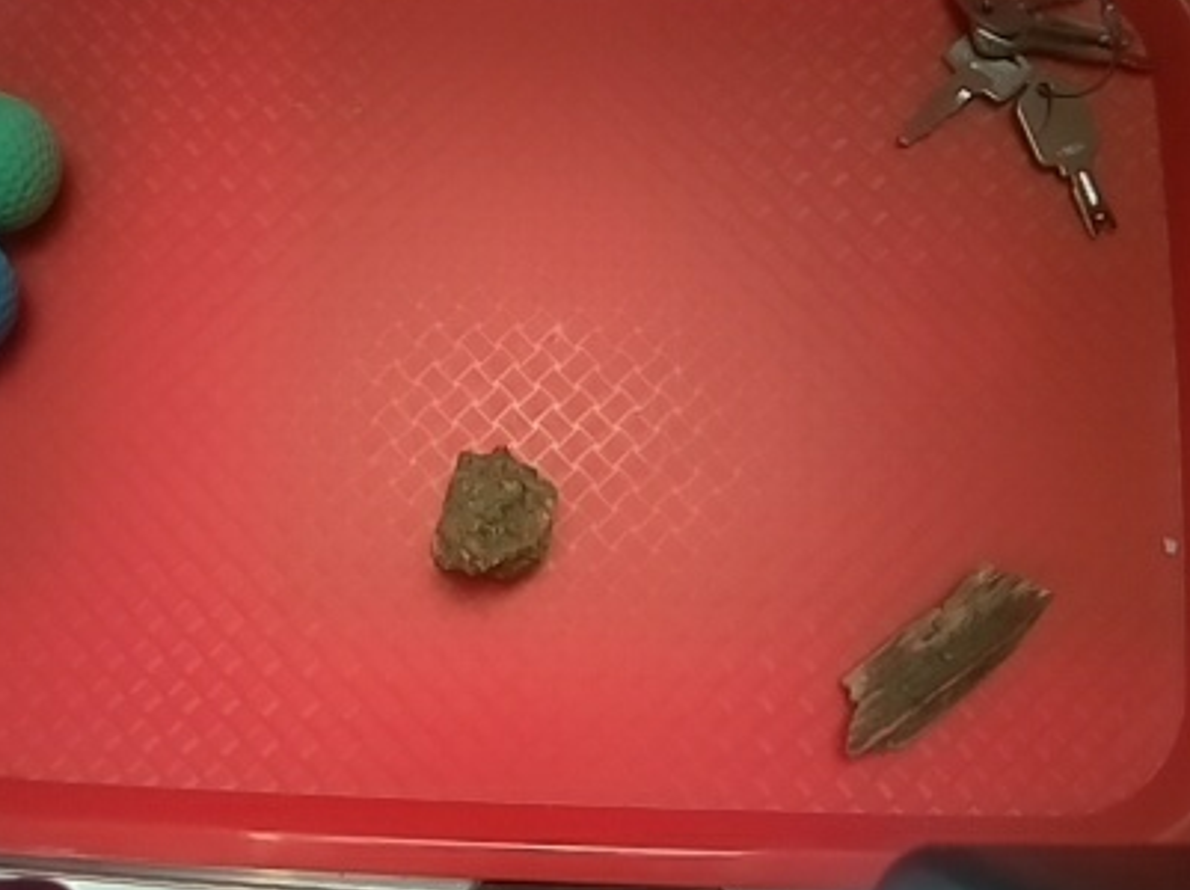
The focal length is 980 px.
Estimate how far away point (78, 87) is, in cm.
30.8
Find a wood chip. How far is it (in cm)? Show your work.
Position in the image: (945, 660)
Opposite edges: (847, 732), (1032, 583)
Size in pixels = √((1032 - 847)² + (732 - 583)²) = 238 px
Real size ≈ 6.9 cm
Depth = focal length × real size / size in pixels = 980 × 6.9 / 238 = 28.4 cm
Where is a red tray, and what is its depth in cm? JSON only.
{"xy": [535, 826], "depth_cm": 27.6}
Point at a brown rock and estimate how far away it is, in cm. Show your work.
Position in the image: (497, 517)
Opposite edges: (484, 581), (509, 453)
Size in pixels = √((509 - 484)² + (581 - 453)²) = 130 px
Real size ≈ 3.8 cm
Depth = focal length × real size / size in pixels = 980 × 3.8 / 130 = 28.6 cm
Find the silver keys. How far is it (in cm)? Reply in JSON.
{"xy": [1016, 69], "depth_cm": 29.4}
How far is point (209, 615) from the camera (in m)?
0.293
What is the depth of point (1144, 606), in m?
0.282
